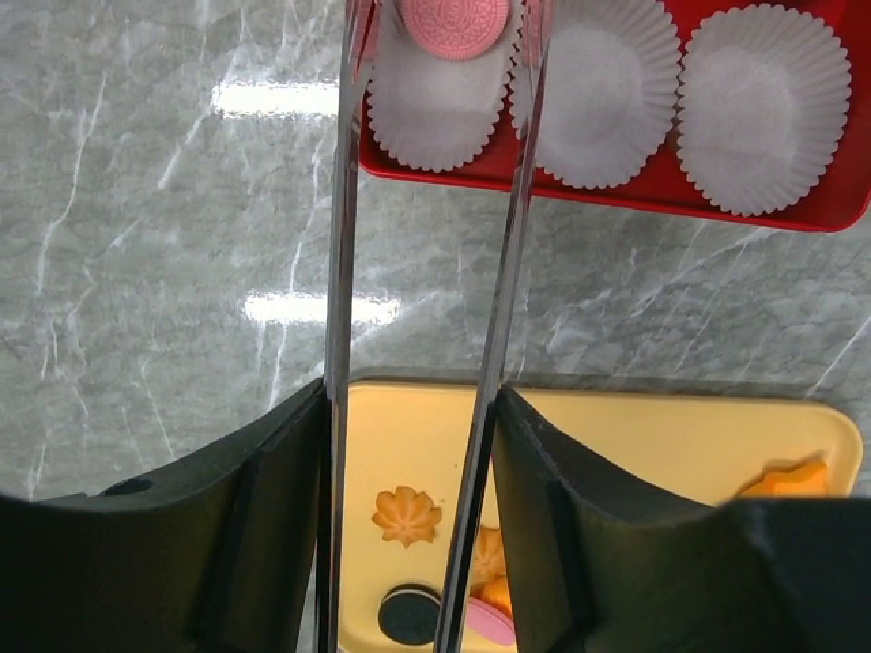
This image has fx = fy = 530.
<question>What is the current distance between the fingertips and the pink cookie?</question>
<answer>164 mm.</answer>
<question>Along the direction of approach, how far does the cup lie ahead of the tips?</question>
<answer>154 mm.</answer>
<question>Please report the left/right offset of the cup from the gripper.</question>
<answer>Right 5 mm.</answer>
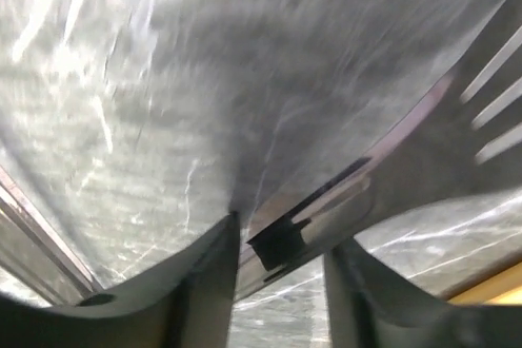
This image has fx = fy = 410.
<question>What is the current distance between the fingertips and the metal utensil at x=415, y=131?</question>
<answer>61 mm.</answer>
